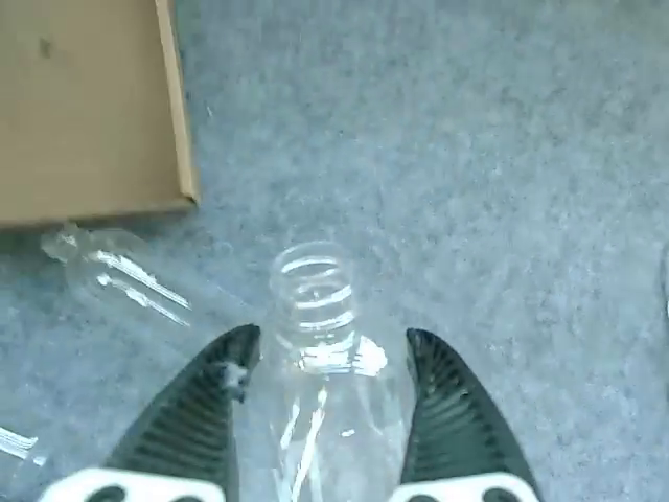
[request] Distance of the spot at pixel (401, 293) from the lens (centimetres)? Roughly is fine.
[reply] 28 centimeters.
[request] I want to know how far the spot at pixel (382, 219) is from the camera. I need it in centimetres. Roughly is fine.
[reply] 28 centimeters.
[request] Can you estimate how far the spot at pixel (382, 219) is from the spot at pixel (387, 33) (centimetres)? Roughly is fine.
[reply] 11 centimeters.
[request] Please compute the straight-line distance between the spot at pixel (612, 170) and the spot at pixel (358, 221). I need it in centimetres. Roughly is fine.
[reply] 17 centimeters.
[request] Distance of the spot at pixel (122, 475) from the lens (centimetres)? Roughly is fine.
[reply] 7 centimeters.
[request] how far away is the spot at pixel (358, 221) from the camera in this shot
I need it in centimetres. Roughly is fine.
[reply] 28 centimeters.
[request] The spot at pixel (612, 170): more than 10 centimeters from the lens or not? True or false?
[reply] True.
